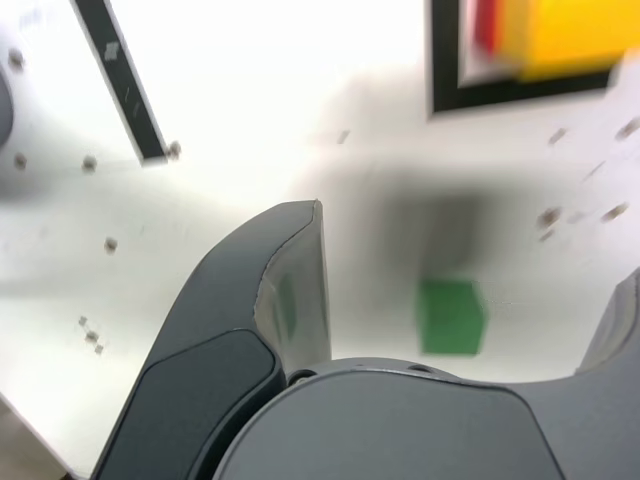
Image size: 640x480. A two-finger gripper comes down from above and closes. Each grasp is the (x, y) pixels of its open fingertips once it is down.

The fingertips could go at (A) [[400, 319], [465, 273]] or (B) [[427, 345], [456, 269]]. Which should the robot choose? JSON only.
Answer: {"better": "B", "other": "slips"}

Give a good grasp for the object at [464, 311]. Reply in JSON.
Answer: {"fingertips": [[403, 305], [488, 313]]}

